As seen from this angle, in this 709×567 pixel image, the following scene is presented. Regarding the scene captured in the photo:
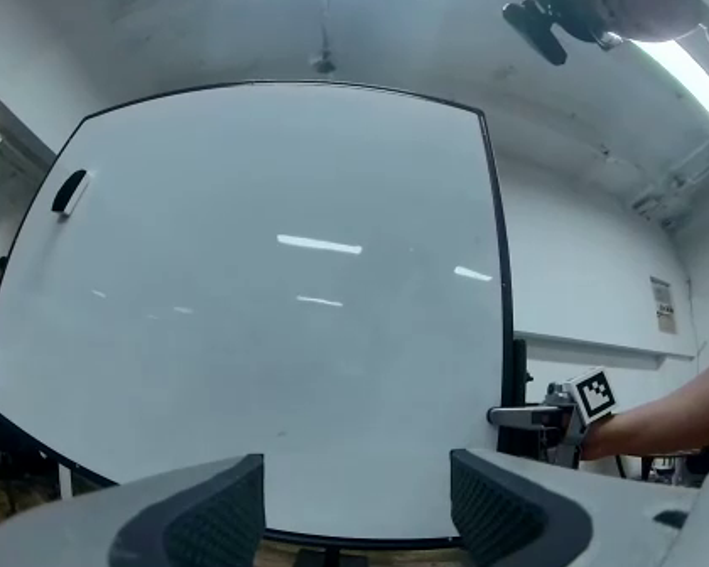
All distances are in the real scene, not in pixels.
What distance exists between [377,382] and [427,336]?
0.324 ft

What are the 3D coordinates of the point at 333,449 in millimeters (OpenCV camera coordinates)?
(-30, 218, 291)

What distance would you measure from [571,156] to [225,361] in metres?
3.173

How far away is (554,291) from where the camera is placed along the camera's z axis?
5.657ft

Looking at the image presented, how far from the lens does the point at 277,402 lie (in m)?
0.311

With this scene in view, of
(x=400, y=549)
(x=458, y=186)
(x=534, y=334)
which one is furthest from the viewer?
(x=534, y=334)

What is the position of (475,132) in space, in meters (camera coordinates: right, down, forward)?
(0.270, -0.357, 0.530)

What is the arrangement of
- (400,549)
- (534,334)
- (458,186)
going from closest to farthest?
(400,549), (458,186), (534,334)

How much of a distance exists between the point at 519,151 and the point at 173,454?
3.074 metres

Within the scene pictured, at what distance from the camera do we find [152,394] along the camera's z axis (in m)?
0.304

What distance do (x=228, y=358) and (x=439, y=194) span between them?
17.31 inches

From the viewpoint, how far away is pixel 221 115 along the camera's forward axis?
522 mm

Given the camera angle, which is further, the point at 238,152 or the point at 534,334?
the point at 534,334

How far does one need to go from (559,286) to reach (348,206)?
211.9 centimetres

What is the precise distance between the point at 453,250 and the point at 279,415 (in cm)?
36.5

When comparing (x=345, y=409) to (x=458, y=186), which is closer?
(x=345, y=409)

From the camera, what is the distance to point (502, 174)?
214.7 centimetres

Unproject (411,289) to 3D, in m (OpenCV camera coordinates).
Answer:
(0.084, 0.008, 0.377)

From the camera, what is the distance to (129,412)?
0.290 m

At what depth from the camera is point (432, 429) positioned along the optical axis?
0.997ft

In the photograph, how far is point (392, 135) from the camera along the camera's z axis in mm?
500

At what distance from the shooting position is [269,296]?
14.38 inches
